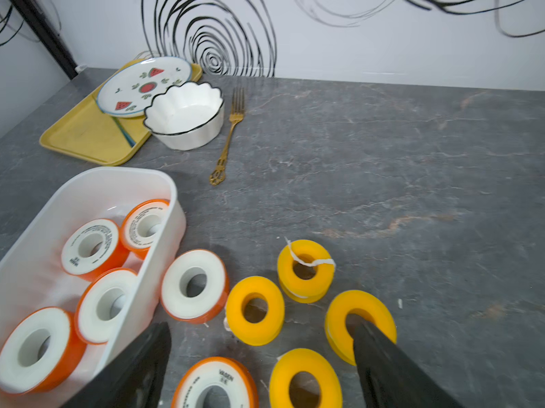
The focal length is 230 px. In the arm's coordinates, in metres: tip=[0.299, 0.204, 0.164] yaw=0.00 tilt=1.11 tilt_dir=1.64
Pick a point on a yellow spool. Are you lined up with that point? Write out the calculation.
Yellow spool: at (357, 302)
Going straight down, the gripper lands at: (283, 360)
Gap right in the image ≈ 0.073 m
Gap up in the image ≈ 0.044 m
Image right, in the arm's axes = (cos(yaw), sin(yaw)) = (cos(0.00), sin(0.00)) = (1.000, 0.000)
Image up, in the arm's axes = (-sin(yaw), cos(yaw)) = (0.000, 1.000)
Move = gap right * image right + gap up * image up = 0.073 * (1.000, 0.000) + 0.044 * (0.000, 1.000) = (0.073, 0.044) m
New position = tip + move = (0.299, 0.204) + (0.073, 0.044) = (0.372, 0.248) m
Length of the move = sqrt(0.073^2 + 0.044^2) = 0.085 m
Lined up (within 0.02 m)? 0.085 >= 0.02, so no
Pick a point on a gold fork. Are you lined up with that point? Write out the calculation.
Gold fork: at (216, 179)
Going straight down, the gripper lands at: (283, 360)
Gap right in the image ≈ -0.091 m
Gap up in the image ≈ 0.218 m
Image right, in the arm's axes = (cos(yaw), sin(yaw)) = (cos(0.00), sin(0.00)) = (1.000, 0.000)
Image up, in the arm's axes = (-sin(yaw), cos(yaw)) = (0.000, 1.000)
Move = gap right * image right + gap up * image up = -0.091 * (1.000, 0.000) + 0.218 * (0.000, 1.000) = (-0.091, 0.218) m
New position = tip + move = (0.299, 0.204) + (-0.091, 0.218) = (0.208, 0.422) m
Length of the move = sqrt((-0.091)^2 + 0.218^2) = 0.236 m
Lined up (within 0.02 m)? 0.236 >= 0.02, so no
